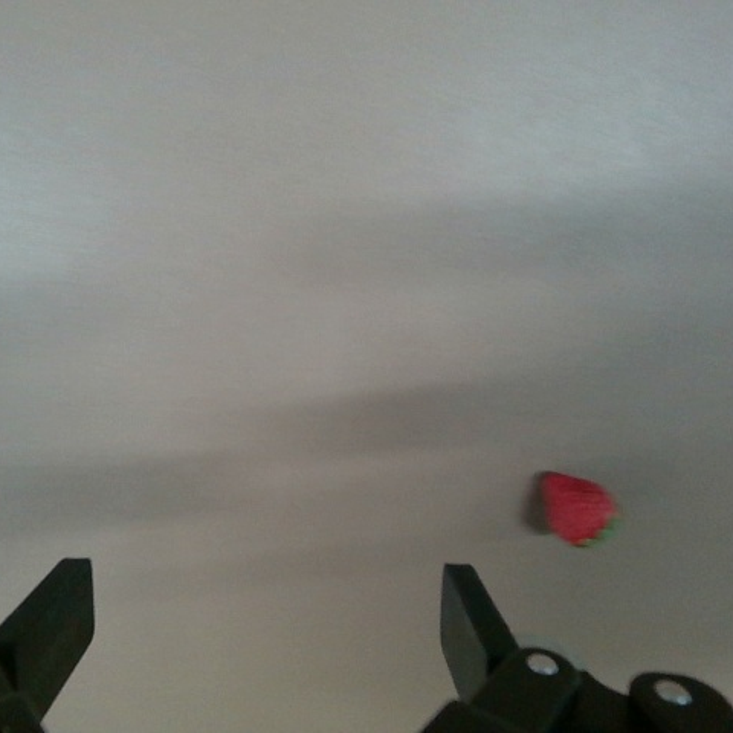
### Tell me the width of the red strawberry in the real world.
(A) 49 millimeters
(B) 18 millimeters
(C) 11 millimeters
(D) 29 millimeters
(D) 29 millimeters

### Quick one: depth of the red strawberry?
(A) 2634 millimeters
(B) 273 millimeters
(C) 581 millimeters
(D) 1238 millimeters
(B) 273 millimeters

